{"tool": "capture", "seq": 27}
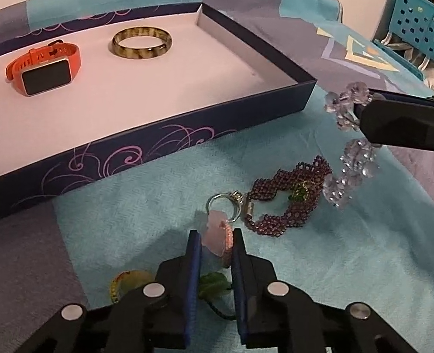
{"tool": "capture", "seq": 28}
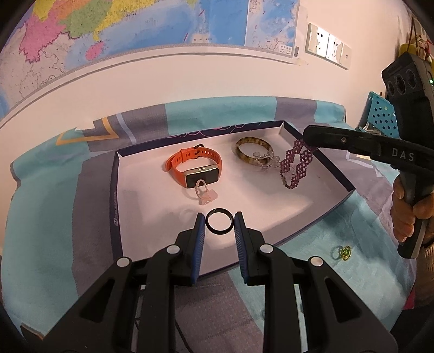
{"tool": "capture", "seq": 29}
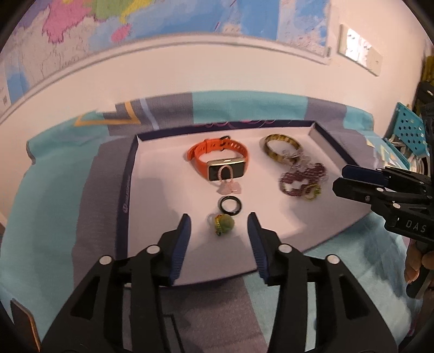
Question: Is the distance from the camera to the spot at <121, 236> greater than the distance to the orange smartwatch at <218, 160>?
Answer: no

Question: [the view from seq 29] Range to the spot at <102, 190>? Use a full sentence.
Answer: The photo places the spot at <102, 190> at a depth of 6.6 in.

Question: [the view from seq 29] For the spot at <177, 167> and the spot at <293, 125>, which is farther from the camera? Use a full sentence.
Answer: Checking the spot at <177, 167> against the spot at <293, 125>, the farther from the camera turns out to be the spot at <293, 125>.

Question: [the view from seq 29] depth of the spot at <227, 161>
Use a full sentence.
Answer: The spot at <227, 161> is at a depth of 6.9 in.

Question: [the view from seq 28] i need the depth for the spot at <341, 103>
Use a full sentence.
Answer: The camera depth at the spot at <341, 103> is 18.5 in.

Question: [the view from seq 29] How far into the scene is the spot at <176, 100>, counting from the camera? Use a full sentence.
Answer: The photo places the spot at <176, 100> at a depth of 10.4 in.

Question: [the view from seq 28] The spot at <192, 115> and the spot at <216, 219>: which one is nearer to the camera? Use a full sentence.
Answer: Of the two, the spot at <192, 115> and the spot at <216, 219>, the one nearest the camera is the spot at <216, 219>.

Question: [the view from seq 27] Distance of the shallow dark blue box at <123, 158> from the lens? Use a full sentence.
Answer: In camera coordinates, the shallow dark blue box at <123, 158> has a depth of 5.6 in.

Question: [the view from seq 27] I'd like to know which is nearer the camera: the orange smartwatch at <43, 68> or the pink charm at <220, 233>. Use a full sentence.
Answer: Comparing how far the orange smartwatch at <43, 68> and the pink charm at <220, 233> are from the camera, the nearer is the pink charm.

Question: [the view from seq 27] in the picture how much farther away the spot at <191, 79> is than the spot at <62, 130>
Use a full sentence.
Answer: The camera's distance to the spot at <191, 79> is greater than its distance to the spot at <62, 130> by 2.2 in.

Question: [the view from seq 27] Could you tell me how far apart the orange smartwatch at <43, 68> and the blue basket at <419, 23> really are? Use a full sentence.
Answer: The distance from the orange smartwatch at <43, 68> to the blue basket at <419, 23> is 36.0 in.

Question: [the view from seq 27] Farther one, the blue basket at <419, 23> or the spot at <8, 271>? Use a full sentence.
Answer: Of the blue basket at <419, 23> and the spot at <8, 271>, the one farther from the camera is the blue basket at <419, 23>.

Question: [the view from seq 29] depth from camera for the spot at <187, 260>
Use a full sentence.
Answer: The z-distance from the camera to the spot at <187, 260> is 4.9 in.

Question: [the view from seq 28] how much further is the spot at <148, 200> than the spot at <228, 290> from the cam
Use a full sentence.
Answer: From the viewpoint, the spot at <148, 200> is farther than the spot at <228, 290> by approximately 2.3 in.

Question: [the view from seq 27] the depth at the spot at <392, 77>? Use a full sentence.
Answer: In camera coordinates, the spot at <392, 77> has a depth of 12.8 in.

